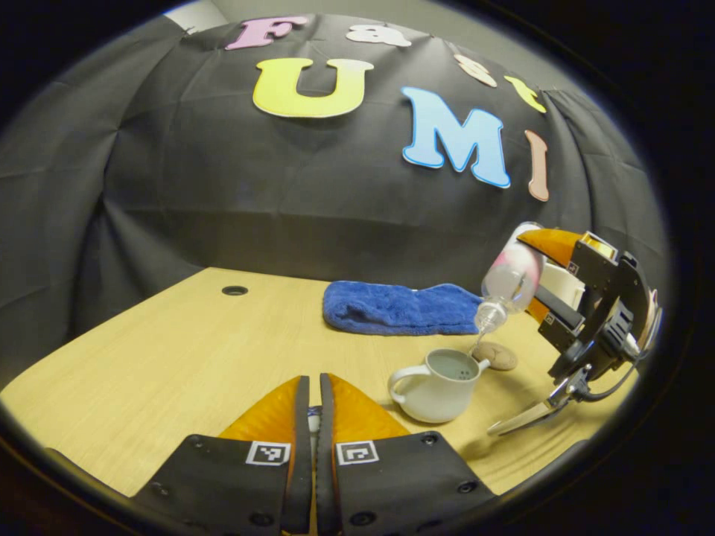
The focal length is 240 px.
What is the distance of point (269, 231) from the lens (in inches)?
22.94

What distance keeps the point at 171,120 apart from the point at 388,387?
81.5cm

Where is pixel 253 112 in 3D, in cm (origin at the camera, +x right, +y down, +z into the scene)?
(-24.6, -47.7, 45.8)

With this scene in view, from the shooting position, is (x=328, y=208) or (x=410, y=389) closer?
(x=410, y=389)

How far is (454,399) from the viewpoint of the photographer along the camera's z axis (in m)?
0.187

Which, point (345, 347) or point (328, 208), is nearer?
point (345, 347)

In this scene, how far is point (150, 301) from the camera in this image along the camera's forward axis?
326mm

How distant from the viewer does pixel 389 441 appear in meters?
0.066

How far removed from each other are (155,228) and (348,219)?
551 millimetres

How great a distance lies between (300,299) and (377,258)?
0.835 ft

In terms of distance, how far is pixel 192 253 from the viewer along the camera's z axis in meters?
0.558

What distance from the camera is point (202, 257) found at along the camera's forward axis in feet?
1.883

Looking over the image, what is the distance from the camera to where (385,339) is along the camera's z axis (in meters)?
0.386

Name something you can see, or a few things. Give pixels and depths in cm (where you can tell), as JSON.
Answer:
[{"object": "round cork coaster", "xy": [496, 356], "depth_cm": 34.0}, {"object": "clear water bottle", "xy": [511, 272]}, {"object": "wooden table", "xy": [170, 356], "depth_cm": 21.1}, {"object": "white teapot", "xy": [439, 388], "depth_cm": 19.1}, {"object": "folded blue towel", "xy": [401, 307], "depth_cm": 44.6}]

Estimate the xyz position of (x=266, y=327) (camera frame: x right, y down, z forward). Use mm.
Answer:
(-145, 111, 353)

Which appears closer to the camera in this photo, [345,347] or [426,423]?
[426,423]

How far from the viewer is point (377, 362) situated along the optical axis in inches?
12.23

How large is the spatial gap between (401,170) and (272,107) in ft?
1.301
